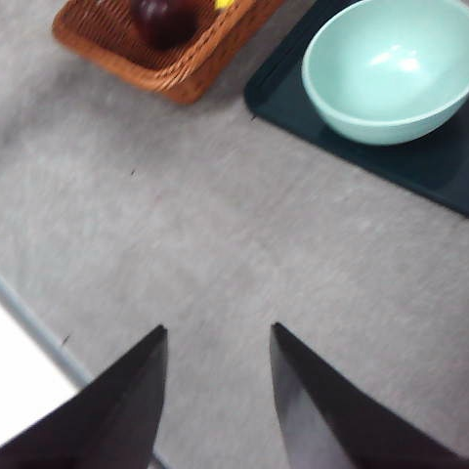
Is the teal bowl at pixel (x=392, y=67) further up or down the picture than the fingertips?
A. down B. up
B
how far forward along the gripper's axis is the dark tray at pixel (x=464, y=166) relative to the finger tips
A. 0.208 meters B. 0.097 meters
A
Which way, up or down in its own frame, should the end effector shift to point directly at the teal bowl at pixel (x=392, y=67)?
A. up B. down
A
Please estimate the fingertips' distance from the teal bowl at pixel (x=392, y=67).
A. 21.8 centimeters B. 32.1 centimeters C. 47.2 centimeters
B
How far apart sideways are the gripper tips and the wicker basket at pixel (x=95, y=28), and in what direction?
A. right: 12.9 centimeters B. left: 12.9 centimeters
B
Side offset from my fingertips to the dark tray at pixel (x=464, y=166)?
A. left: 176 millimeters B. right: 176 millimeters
B
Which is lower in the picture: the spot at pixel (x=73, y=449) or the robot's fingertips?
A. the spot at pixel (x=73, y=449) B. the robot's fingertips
A
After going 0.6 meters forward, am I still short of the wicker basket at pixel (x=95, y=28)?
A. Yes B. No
B
